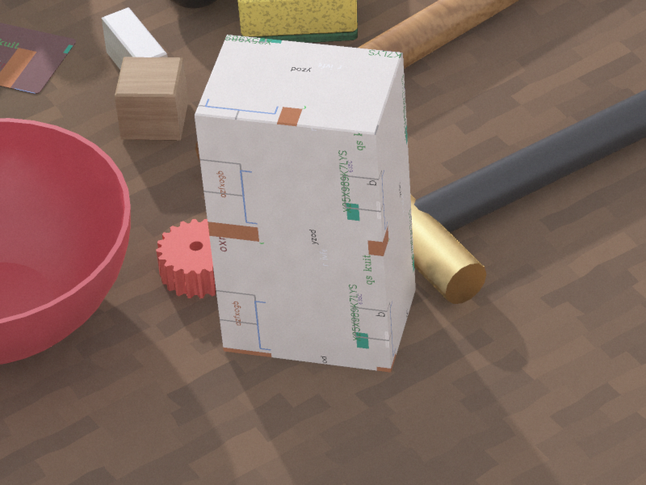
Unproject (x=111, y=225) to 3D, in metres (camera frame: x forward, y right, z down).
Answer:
(1.496, -0.116, -0.009)

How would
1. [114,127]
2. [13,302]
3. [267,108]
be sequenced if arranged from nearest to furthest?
[267,108] → [13,302] → [114,127]

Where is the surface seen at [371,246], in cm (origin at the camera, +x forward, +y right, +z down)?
(139.1, 2.5, 0.2)

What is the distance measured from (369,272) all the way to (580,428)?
0.136 meters

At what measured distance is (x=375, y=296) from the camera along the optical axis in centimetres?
141.5

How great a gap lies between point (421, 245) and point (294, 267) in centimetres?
10.2

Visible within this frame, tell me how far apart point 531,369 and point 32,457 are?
26.7 cm

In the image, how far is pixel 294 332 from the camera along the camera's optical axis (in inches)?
57.01

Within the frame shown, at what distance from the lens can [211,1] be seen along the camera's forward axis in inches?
65.91

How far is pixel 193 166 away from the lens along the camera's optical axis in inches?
62.32

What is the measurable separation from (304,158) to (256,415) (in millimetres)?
155

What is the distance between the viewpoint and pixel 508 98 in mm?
1609

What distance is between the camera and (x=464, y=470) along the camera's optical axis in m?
1.399

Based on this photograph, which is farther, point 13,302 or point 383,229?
point 13,302

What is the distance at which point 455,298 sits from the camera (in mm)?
1482

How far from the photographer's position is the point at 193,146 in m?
1.595

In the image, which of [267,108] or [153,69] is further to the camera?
[153,69]

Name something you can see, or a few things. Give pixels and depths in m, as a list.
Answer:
- block [151, 99]: 1.578 m
- gear [187, 259]: 1.498 m
